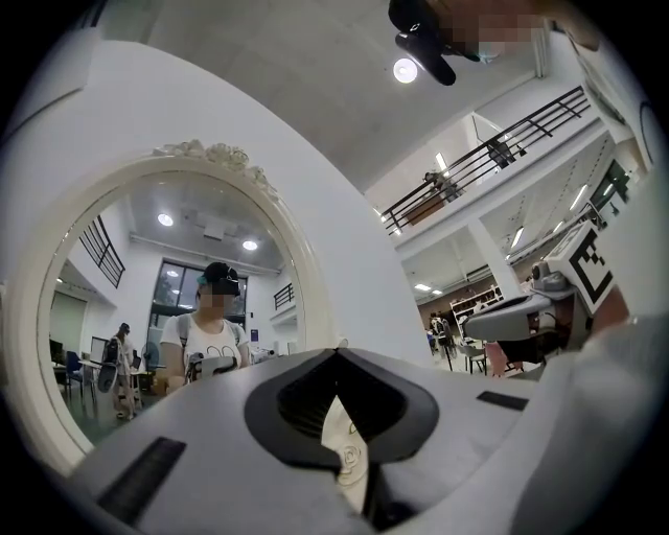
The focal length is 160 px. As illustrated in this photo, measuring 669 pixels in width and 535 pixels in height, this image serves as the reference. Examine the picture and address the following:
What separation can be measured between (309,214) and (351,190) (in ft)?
2.328

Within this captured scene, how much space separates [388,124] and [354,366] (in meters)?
5.080

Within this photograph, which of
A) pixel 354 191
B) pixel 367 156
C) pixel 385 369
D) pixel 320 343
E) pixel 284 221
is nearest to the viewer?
pixel 385 369

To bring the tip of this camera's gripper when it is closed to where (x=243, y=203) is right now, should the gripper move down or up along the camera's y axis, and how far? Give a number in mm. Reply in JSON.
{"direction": "up", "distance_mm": 214}

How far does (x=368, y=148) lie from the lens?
12.245 feet

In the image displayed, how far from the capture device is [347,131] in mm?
3348

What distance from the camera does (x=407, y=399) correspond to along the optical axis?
0.155 feet

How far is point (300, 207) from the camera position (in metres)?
0.444

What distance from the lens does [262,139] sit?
1.572 ft

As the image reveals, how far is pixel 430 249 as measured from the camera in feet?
9.493

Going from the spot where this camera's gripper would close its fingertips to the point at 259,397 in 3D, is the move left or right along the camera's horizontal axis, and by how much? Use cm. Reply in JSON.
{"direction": "left", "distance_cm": 3.8}

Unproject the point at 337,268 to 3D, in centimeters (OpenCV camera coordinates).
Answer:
(0.3, 0.1, 44.3)

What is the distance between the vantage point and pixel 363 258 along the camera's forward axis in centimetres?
60.5

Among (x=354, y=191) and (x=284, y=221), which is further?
(x=354, y=191)

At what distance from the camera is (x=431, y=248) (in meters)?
2.851

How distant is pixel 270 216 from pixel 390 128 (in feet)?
15.919

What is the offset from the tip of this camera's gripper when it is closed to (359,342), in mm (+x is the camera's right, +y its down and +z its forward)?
(49, 131, 257)

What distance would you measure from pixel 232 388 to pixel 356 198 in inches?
44.81

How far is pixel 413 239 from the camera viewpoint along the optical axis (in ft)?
9.739

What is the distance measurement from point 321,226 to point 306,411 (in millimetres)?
467

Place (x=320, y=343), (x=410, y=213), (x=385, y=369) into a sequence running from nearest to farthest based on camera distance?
(x=385, y=369), (x=320, y=343), (x=410, y=213)

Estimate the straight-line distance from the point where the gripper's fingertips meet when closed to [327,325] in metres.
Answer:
0.209

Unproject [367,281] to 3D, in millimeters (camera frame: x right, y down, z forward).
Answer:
(110, 49, 546)

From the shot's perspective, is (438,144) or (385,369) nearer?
(385,369)

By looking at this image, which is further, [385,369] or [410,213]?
[410,213]

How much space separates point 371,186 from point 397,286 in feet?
15.813

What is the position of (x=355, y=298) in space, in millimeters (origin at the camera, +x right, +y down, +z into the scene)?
(57, 88, 446)
